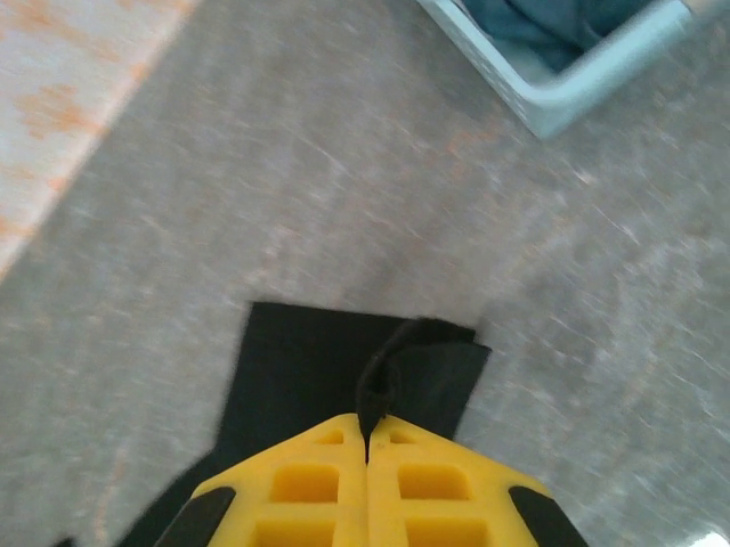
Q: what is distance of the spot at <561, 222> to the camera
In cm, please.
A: approx. 26.2 cm
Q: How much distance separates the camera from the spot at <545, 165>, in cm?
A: approx. 26.7 cm
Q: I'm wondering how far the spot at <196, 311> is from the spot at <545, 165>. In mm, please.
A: approx. 282 mm
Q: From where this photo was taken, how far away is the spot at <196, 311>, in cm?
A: approx. 36.3 cm
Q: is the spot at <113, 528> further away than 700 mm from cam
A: no
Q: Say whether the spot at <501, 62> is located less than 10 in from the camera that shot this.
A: yes
